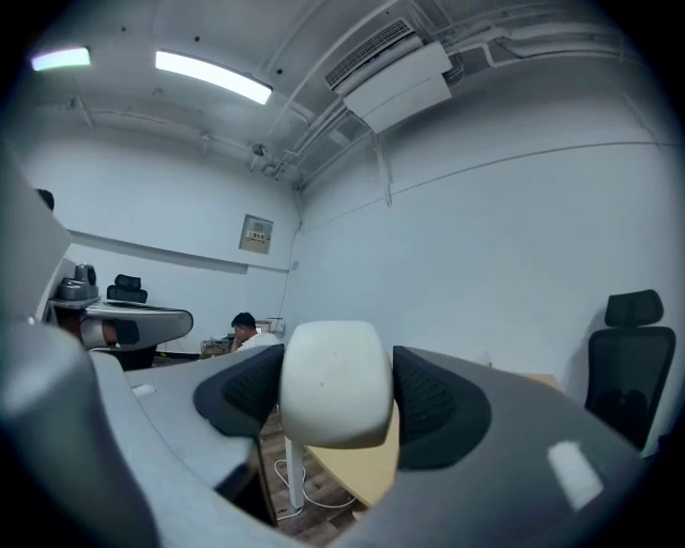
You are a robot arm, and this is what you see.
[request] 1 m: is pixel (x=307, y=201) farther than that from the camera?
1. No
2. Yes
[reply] 2
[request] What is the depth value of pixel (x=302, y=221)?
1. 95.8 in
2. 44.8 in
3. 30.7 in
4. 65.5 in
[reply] 1
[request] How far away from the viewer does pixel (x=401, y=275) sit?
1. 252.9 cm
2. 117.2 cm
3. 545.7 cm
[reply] 2
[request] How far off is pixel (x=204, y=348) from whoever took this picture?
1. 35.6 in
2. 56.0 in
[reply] 2
